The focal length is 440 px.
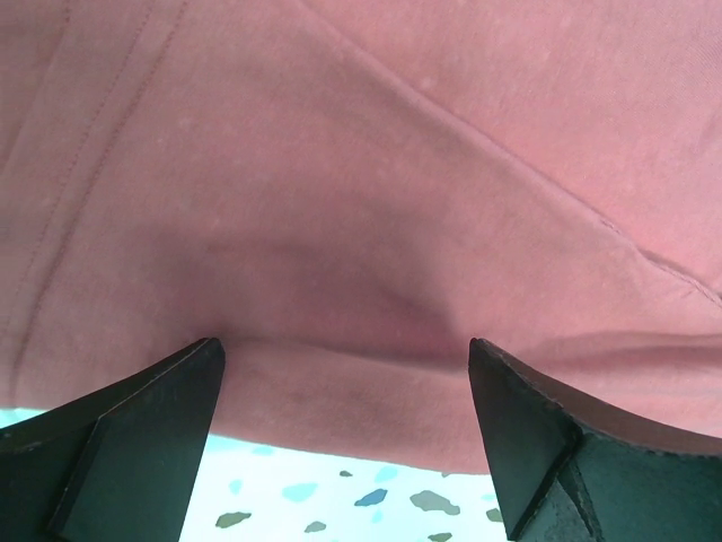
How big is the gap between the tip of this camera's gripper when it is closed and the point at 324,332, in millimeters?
14

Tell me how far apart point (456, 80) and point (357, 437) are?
0.447ft

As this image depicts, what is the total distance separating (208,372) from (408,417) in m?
0.084

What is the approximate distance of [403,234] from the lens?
0.151 meters

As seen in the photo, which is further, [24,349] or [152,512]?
[24,349]

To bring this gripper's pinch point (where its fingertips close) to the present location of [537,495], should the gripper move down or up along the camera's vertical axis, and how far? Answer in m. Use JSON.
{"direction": "down", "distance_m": 0.022}

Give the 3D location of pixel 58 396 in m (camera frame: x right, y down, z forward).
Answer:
(-0.106, 0.042, 0.148)

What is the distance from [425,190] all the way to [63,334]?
128 mm

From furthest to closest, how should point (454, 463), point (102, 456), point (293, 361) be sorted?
1. point (454, 463)
2. point (293, 361)
3. point (102, 456)

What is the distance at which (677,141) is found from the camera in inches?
6.22

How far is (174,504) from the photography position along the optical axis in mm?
110

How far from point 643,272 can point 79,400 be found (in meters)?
0.197

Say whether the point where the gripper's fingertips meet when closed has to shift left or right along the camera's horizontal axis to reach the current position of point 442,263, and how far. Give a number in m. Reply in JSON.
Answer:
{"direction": "right", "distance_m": 0.035}

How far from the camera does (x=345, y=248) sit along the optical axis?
0.149 meters

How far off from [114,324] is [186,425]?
0.164ft

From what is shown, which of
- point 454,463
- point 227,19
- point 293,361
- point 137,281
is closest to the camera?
point 227,19

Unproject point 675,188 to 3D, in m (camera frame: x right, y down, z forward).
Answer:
(0.117, -0.033, 0.166)

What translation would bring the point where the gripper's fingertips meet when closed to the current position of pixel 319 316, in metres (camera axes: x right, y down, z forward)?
(-0.009, -0.009, 0.008)

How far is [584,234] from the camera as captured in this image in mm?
166

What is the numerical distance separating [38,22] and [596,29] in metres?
0.157

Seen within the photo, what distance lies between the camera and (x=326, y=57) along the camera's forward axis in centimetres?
12.5

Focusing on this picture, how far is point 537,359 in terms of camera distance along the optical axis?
0.186 m

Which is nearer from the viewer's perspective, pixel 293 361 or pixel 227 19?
pixel 227 19

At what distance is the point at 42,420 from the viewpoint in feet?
0.268

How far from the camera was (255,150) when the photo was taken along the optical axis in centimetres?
13.1

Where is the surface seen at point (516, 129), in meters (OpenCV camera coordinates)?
(0.049, -0.048, 0.145)
